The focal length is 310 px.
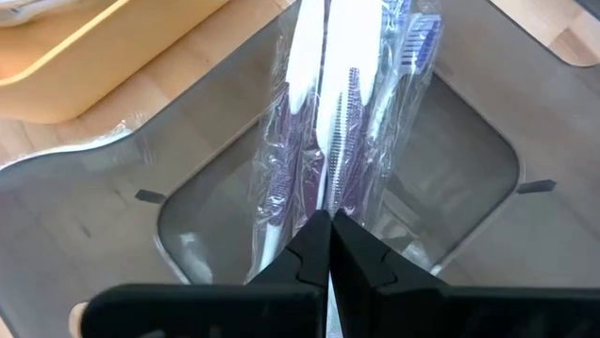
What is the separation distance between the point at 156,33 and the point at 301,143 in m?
0.104

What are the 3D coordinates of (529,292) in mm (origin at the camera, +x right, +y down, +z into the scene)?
(26, 14, 35)

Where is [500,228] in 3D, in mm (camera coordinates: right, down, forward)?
(104, 31, 157)

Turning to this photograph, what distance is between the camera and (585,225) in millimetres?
156

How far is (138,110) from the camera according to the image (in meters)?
0.177

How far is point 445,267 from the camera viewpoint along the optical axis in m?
0.155

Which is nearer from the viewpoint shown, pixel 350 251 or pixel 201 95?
pixel 350 251

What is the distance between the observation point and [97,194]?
0.170m

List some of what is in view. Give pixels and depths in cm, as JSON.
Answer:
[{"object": "purple-and-white toothbrush", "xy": [285, 167], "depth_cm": 12.1}, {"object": "grey translucent bin", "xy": [110, 203], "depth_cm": 16.8}]

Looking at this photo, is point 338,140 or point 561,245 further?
point 561,245

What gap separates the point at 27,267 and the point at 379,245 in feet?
0.627

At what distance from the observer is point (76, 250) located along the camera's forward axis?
164 millimetres

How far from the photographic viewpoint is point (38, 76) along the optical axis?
12.9cm

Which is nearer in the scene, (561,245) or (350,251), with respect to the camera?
(350,251)

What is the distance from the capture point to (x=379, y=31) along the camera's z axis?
11.7cm

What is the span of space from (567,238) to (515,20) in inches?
4.92

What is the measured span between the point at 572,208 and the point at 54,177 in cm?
28.2

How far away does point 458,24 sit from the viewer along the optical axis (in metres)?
0.179
